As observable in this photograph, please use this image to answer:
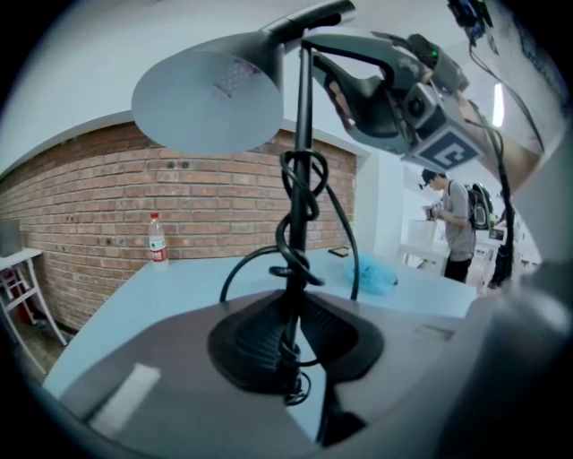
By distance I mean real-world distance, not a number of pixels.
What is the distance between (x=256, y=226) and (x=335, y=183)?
0.566 meters

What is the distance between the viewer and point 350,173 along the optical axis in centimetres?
86.8

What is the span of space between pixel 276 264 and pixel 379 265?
0.419m

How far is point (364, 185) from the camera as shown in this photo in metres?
0.835

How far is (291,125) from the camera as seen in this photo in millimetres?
556

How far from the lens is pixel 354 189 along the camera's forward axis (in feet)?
2.966

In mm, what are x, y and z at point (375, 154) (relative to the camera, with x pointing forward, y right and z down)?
(730, 580, -478)

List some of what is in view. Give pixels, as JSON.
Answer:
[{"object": "person", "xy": [455, 223]}, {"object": "cone shade", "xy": [208, 99]}]

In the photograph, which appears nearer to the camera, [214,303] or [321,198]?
[214,303]

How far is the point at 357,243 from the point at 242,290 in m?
0.840

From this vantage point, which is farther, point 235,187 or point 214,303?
point 235,187

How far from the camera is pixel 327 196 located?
0.811m

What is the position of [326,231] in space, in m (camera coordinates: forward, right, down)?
(0.849, 0.253, 0.027)

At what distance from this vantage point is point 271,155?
0.642 metres

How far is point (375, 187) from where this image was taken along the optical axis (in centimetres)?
76.4

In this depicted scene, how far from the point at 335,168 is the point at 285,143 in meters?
0.362

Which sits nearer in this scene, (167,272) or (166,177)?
(167,272)

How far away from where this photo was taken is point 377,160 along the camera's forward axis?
0.723 metres
